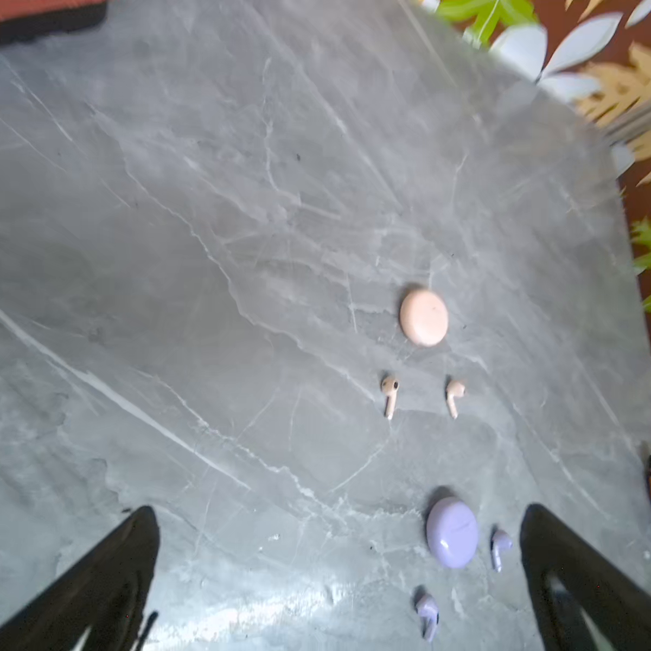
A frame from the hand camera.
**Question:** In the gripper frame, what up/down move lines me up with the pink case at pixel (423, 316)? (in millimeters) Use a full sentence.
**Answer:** For the arm to point straight at the pink case at pixel (423, 316), its up/down shift in the tool frame is 59 millimeters down.

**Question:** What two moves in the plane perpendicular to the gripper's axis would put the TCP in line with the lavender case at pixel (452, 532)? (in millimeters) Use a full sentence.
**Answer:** The in-plane displacement from the gripper axis to the lavender case at pixel (452, 532) amounts to 93 millimeters to the right and 189 millimeters down.

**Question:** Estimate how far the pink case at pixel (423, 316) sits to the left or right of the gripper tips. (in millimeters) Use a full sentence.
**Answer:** Seen from the wrist camera, the pink case at pixel (423, 316) is offset from the fingertips by 78 millimeters to the right.

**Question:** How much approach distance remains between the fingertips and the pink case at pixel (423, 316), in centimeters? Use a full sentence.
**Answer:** The axial distance from the jaws to the pink case at pixel (423, 316) is 23.8 centimeters.

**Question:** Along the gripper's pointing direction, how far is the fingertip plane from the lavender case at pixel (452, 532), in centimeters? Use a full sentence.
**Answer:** Along the gripper's pointing direction, the lavender case at pixel (452, 532) lies ahead of the fingertips by 13.0 centimeters.

